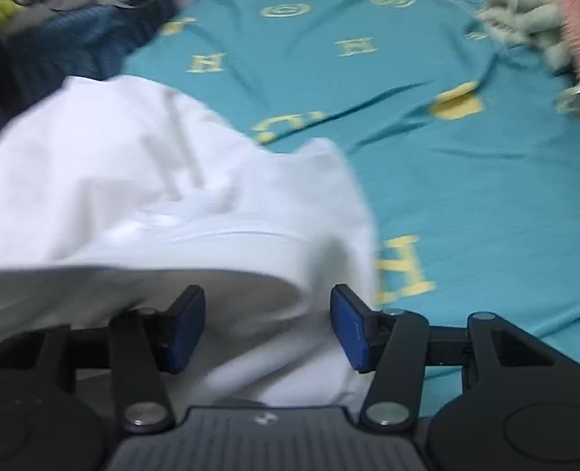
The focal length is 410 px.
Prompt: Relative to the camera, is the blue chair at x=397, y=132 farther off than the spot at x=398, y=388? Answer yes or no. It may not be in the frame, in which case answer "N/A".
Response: N/A

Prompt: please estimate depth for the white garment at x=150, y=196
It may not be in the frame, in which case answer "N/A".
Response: 0.239 meters

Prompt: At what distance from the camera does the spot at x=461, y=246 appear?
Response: 0.256 meters

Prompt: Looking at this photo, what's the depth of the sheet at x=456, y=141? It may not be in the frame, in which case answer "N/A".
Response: 0.327 meters

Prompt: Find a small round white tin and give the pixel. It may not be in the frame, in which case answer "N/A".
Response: N/A

